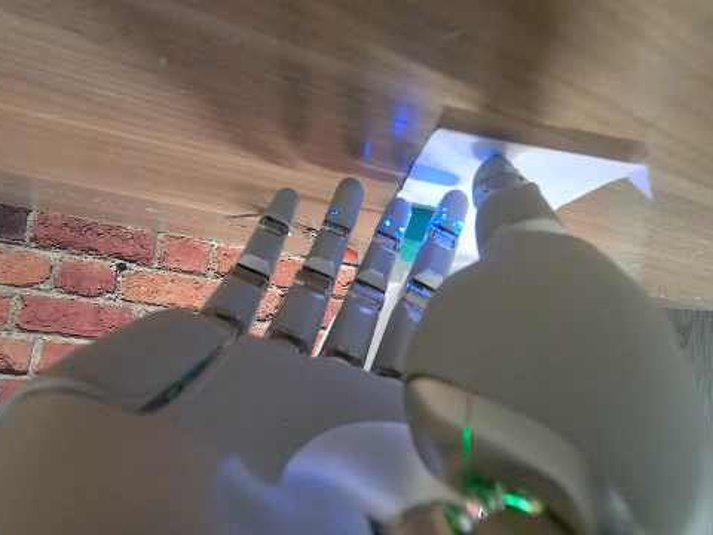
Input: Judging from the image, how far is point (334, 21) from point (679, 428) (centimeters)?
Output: 9.9 cm
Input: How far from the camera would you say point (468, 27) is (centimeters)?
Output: 7.8 cm
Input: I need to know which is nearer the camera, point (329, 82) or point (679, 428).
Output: point (679, 428)
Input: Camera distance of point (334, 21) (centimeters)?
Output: 8.3 cm
